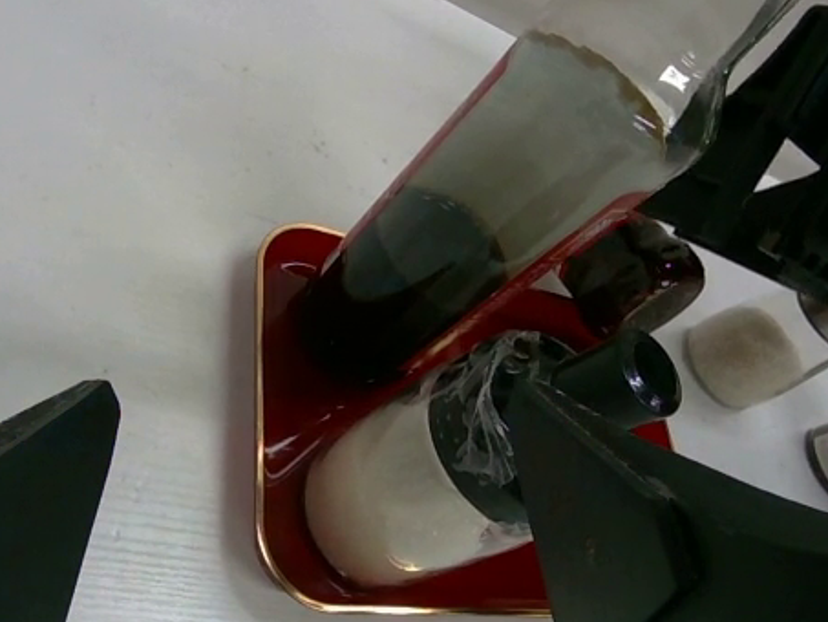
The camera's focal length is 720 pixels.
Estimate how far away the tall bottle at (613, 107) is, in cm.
21.1
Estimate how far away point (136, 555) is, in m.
0.245
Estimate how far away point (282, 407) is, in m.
0.295
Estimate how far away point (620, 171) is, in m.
0.201
